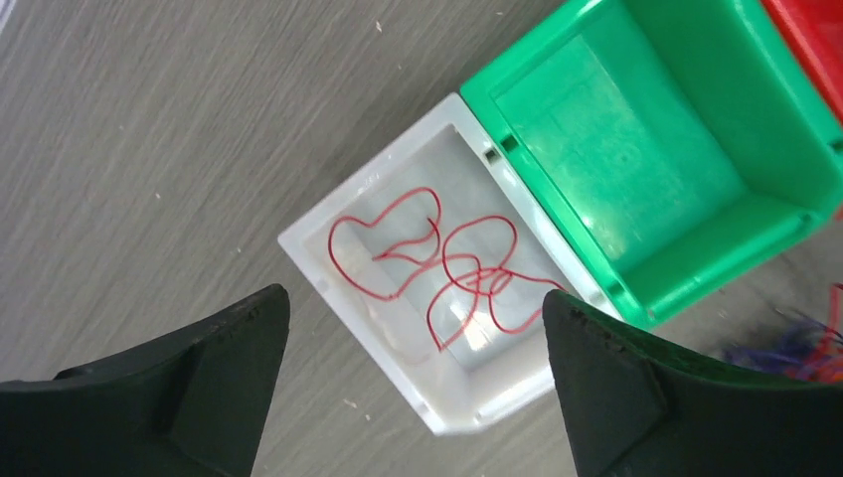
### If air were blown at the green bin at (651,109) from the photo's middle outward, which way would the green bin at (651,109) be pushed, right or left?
right

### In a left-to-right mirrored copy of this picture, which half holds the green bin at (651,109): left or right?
left

